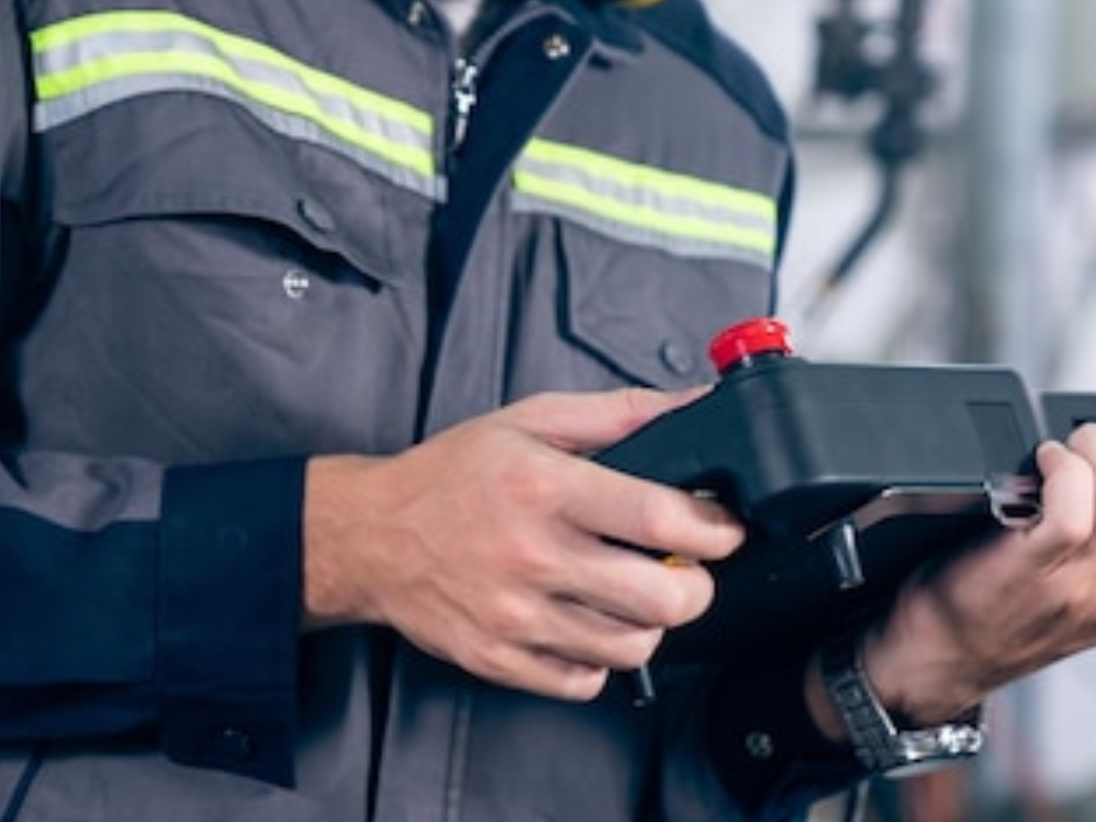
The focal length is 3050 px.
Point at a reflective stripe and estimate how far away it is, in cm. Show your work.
Location: (225, 75)
Edges: (33, 36), (432, 141)
Size in pixels = √((432 − 33)² + (141 − 36)²) = 413 px
Actual size ≈ 17.5 cm
Depth = focal length × actual size ÷ size in pixels = 3050 × 17.5 ÷ 413 = 129.2 cm
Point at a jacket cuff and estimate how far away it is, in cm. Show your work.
Location: (232, 617)
Edges: (229, 771), (232, 463)
Size in pixels = √((232 − 229)² + (771 − 463)²) = 308 px
Actual size ≈ 12.0 cm
Depth = focal length × actual size ÷ size in pixels = 3050 × 12.0 ÷ 308 = 118.8 cm
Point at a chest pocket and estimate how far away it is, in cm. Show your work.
Location: (222, 285)
Edges: (57, 253), (421, 327)
Size in pixels = √((421 − 57)² + (327 − 253)²) = 371 px
Actual size ≈ 15.6 cm
Depth = focal length × actual size ÷ size in pixels = 3050 × 15.6 ÷ 371 = 128.2 cm
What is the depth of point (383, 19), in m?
1.34
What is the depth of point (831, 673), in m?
1.40
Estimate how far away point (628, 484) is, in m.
1.11
